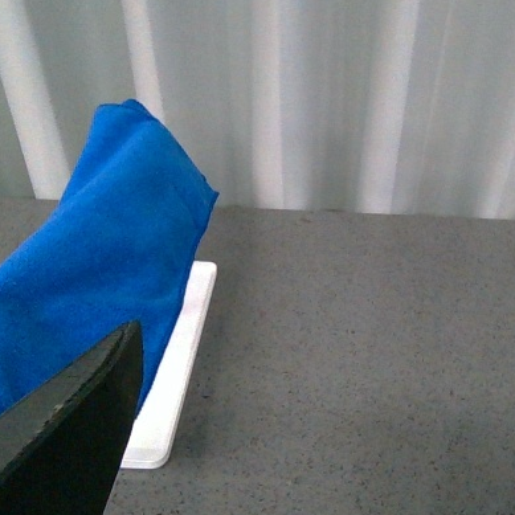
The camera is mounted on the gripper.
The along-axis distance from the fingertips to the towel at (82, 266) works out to seven inches.
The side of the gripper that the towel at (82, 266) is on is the left.
